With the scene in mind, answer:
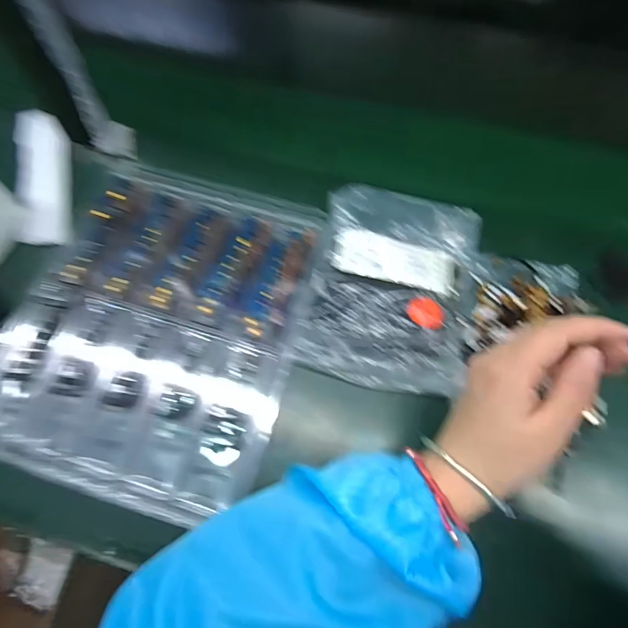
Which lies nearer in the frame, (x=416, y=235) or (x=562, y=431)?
(x=562, y=431)

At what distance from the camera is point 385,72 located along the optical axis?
3.520ft

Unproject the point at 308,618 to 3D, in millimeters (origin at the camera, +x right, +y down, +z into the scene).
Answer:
(-4, 163, 222)

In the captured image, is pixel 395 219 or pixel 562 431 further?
pixel 395 219

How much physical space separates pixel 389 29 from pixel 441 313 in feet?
3.184

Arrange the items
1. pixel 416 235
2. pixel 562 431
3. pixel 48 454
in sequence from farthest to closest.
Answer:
pixel 416 235 > pixel 48 454 > pixel 562 431

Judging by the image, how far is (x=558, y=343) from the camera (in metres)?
0.225

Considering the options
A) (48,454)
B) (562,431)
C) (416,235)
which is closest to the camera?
(562,431)

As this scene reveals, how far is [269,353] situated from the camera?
0.329m

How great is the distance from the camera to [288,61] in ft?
3.354

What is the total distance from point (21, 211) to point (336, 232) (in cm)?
30.9

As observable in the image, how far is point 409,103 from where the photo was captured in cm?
111.5

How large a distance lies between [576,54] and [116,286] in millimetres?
1109

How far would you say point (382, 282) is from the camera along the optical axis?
1.167ft

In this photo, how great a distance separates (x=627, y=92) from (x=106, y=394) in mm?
1158

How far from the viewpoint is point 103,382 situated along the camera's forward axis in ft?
1.023

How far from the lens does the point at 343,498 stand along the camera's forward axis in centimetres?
24.3

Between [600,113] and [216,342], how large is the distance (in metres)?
1.071

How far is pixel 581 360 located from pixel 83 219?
39.8 cm

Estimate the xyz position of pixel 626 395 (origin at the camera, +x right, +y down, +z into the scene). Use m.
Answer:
(0.263, 0.069, 0.363)

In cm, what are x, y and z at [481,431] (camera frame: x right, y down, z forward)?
(9.3, 6.5, 23.4)

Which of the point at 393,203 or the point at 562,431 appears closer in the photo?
the point at 562,431

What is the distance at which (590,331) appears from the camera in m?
0.226
